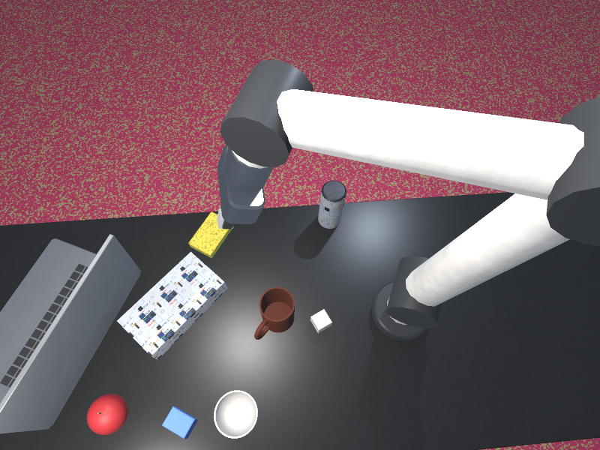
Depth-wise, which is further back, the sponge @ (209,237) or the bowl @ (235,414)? the sponge
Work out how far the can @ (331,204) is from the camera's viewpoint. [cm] about 85.5 cm
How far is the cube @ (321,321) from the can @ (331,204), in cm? about 24.1 cm
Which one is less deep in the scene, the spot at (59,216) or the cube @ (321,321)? the cube @ (321,321)
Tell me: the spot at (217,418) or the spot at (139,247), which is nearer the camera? the spot at (217,418)
